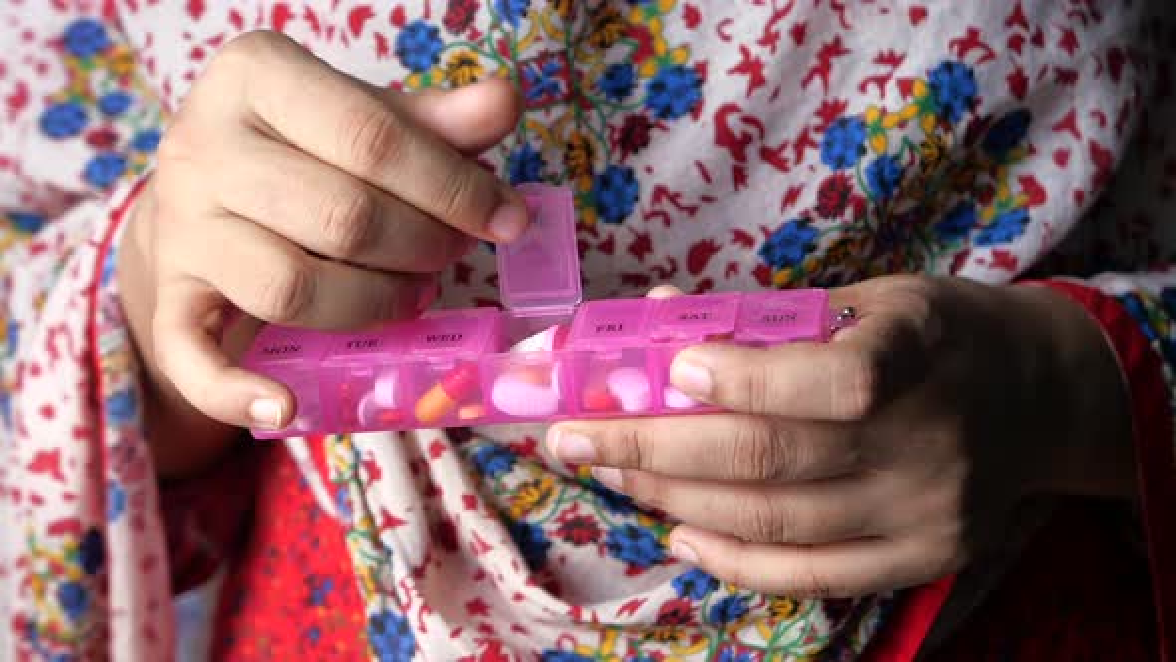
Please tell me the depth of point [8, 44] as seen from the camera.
approximately 0.587 meters
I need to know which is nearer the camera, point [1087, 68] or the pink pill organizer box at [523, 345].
the pink pill organizer box at [523, 345]
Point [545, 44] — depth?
approximately 0.483 meters
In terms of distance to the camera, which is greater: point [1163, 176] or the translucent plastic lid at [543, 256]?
point [1163, 176]
